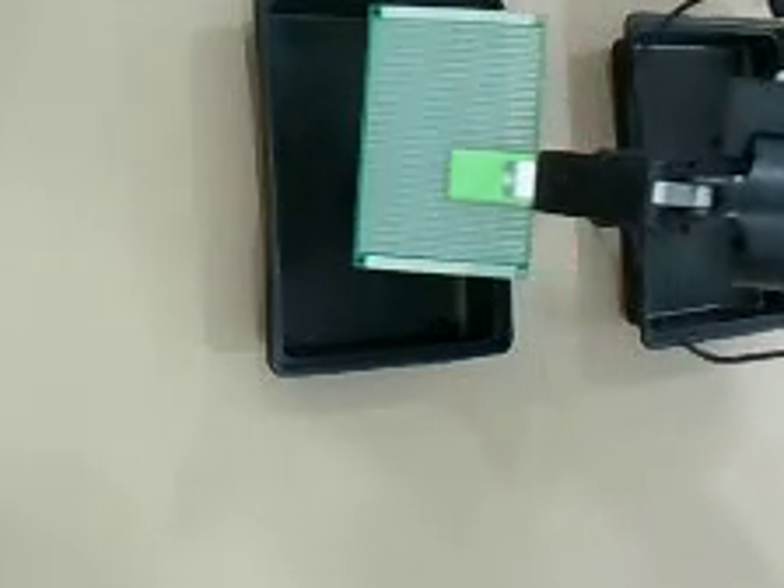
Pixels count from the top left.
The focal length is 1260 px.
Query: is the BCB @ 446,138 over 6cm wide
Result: Yep.
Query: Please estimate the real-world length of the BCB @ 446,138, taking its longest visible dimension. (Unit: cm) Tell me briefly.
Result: Looks like 11.9cm.
